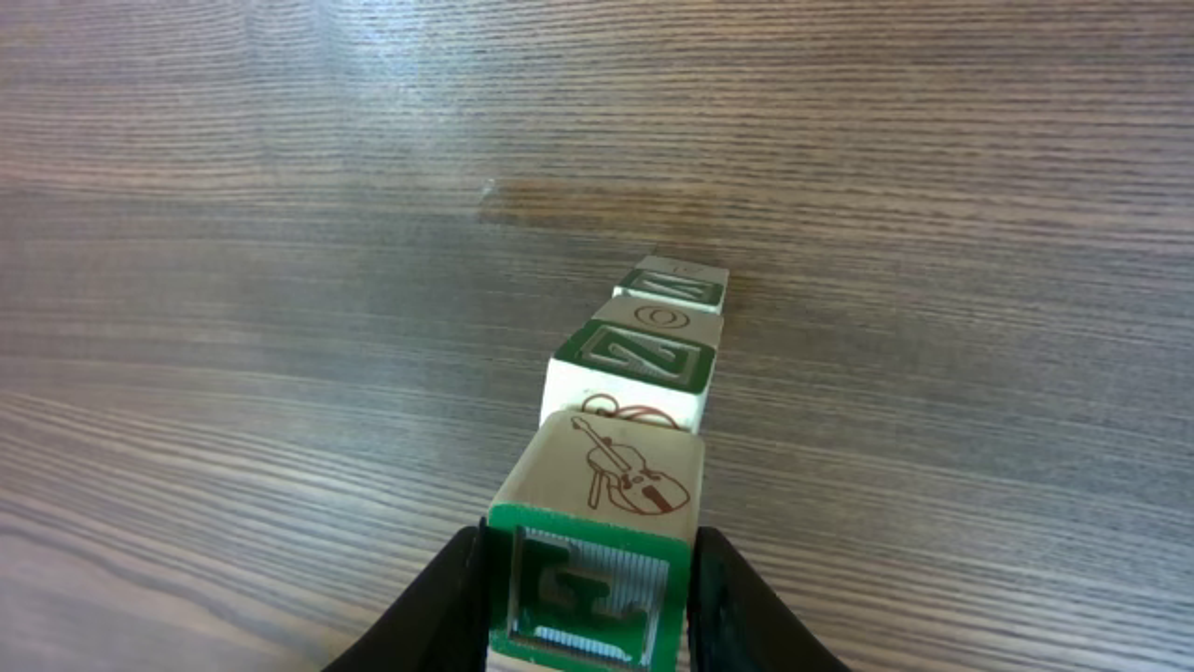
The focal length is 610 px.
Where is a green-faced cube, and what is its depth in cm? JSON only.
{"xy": [594, 506], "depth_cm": 8.9}
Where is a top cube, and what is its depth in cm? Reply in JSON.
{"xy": [674, 280], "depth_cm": 18.9}
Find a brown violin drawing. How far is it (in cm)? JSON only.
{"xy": [644, 491], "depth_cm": 9.3}
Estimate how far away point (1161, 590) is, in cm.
21.2
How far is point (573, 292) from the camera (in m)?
0.240
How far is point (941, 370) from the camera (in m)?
0.211
